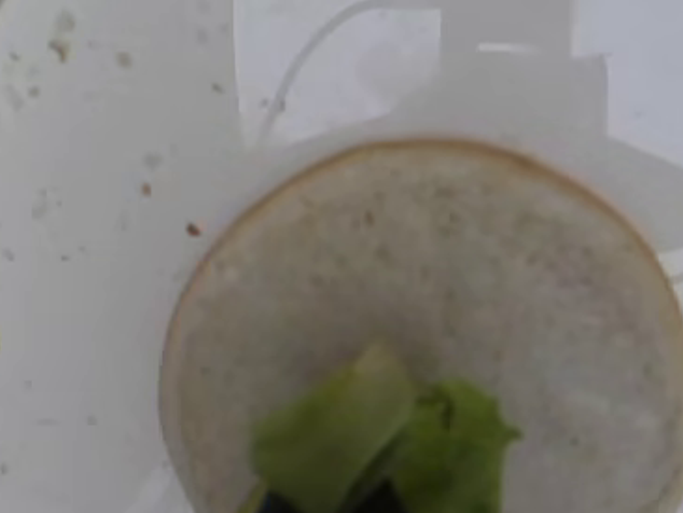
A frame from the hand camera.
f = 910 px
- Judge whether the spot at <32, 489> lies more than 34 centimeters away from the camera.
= no
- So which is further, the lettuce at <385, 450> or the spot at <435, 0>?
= spot at <435, 0>
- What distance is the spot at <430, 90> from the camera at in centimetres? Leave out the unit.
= 15.5
